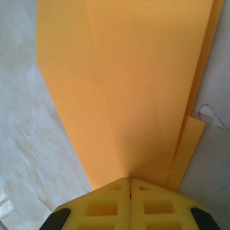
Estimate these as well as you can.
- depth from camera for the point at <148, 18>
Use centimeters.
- 6.9cm
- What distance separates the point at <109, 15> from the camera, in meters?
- 0.080m
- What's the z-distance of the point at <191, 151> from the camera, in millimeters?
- 71mm
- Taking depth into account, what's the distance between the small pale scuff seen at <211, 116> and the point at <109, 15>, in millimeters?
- 58mm
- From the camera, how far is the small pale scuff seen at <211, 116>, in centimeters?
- 6.5cm
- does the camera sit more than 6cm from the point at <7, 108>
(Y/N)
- Y
